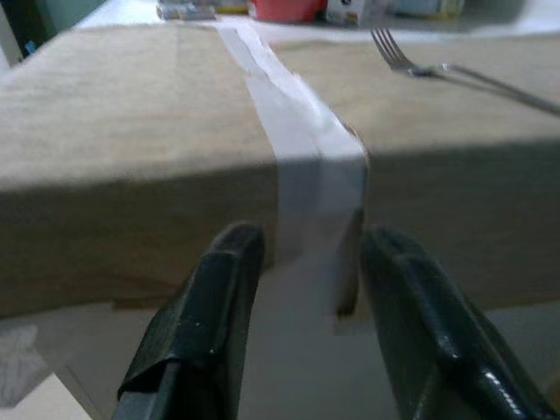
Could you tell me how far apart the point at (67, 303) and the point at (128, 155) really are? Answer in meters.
0.088m.
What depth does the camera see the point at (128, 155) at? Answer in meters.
0.166m.
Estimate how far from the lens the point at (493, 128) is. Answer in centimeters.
19.9cm.
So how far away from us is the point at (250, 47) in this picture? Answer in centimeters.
34.3cm.
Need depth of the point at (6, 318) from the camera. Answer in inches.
7.3in.
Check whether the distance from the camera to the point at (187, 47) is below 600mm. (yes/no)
Yes.
